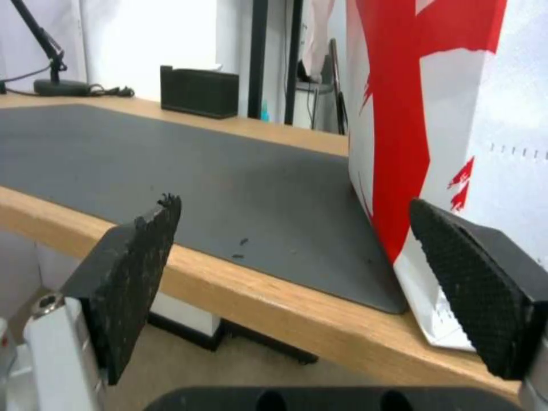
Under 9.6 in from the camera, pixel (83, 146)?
No.
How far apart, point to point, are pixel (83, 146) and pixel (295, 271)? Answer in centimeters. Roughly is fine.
43 cm.
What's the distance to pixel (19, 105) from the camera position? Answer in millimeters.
678 mm.
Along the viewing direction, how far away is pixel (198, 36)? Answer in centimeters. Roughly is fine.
89 cm.
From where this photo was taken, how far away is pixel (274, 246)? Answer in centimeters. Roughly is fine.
26 cm.
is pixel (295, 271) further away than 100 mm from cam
Yes.
